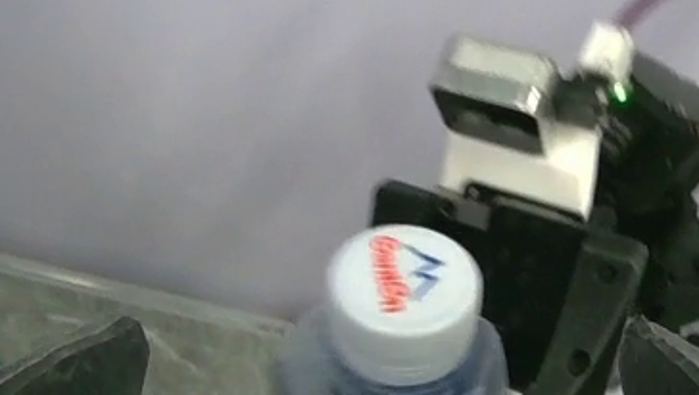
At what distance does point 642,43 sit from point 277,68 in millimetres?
315

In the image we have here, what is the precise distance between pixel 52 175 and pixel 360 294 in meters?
0.704

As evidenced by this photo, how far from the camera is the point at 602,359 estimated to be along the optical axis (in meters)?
0.290

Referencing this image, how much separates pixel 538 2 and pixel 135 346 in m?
0.590

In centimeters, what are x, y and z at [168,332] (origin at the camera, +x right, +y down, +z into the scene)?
(-17.5, 13.3, 81.8)

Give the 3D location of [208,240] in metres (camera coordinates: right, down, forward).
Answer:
(-0.141, 0.045, 0.855)

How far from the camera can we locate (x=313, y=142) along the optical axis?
0.771 meters

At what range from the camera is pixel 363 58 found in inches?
28.17

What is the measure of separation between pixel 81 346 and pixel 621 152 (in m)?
0.286

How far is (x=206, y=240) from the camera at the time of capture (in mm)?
855

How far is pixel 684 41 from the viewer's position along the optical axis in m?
0.703

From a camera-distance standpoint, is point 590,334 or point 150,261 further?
point 150,261

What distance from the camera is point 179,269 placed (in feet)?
2.887

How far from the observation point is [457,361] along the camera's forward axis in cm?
18.3

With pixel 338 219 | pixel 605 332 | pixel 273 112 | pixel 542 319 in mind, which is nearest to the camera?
pixel 605 332

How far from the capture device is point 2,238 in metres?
0.872

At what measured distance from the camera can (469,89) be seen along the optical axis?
291 mm

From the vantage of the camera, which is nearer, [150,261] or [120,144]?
[120,144]

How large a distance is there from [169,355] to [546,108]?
590mm

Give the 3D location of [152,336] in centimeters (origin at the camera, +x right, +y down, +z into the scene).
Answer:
(-18.8, 13.5, 81.1)

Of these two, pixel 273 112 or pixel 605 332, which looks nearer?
pixel 605 332

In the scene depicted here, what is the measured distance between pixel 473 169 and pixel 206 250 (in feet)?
1.888

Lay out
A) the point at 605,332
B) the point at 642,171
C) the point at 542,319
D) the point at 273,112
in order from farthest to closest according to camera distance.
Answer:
the point at 273,112 → the point at 642,171 → the point at 542,319 → the point at 605,332
